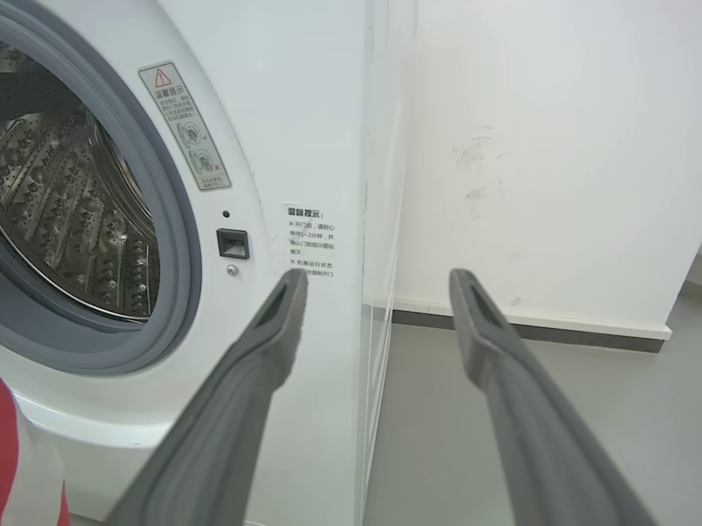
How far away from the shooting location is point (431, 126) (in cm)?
75.9

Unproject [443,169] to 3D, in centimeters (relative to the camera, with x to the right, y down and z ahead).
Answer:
(20.6, -20.8, 79.3)

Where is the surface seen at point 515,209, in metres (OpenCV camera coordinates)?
(0.372, -0.122, 0.793)

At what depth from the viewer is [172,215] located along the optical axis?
271 millimetres

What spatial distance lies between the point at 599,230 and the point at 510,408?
2.874 feet

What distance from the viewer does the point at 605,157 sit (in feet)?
2.31

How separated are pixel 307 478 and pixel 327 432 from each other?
0.260 feet

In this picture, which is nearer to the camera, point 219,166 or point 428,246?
point 219,166

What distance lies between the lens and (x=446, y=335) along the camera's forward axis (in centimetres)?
94.2

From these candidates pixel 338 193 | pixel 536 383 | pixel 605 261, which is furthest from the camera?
pixel 605 261

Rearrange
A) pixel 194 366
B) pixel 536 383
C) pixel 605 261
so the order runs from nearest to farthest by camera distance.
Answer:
1. pixel 536 383
2. pixel 194 366
3. pixel 605 261

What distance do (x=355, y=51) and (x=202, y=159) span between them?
0.419 ft

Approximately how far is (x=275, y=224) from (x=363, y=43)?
0.383 ft

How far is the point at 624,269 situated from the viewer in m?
0.79

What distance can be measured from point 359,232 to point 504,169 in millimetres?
653

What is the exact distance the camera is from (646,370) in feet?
2.67

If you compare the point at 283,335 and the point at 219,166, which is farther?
the point at 219,166

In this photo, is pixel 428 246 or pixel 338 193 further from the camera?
pixel 428 246

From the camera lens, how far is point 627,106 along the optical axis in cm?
65.7

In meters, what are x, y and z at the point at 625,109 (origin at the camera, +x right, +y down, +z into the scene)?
(0.536, -0.302, 0.659)

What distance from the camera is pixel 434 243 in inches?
34.33

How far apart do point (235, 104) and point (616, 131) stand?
2.563ft

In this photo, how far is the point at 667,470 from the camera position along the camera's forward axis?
592 millimetres
